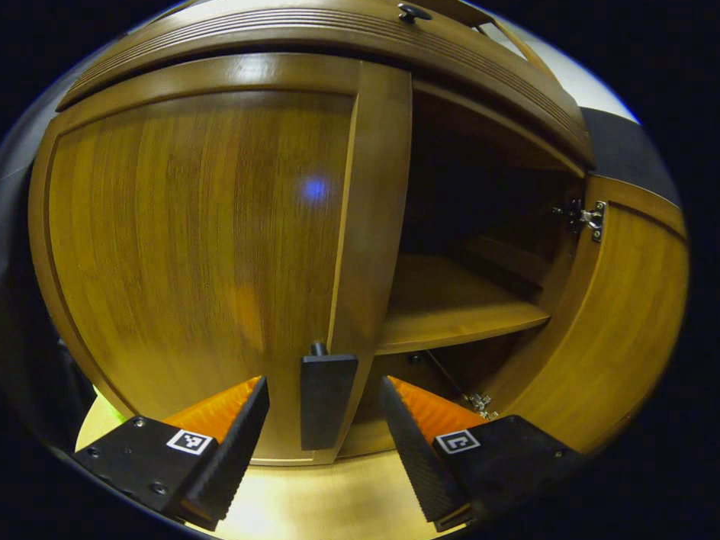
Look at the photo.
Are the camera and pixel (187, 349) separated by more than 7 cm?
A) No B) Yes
B)
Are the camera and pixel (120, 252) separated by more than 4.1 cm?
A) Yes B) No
A)
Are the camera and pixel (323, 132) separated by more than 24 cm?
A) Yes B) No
B)
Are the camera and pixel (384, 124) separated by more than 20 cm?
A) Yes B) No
B)
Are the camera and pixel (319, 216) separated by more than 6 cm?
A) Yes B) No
A)
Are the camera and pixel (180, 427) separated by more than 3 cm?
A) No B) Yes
B)
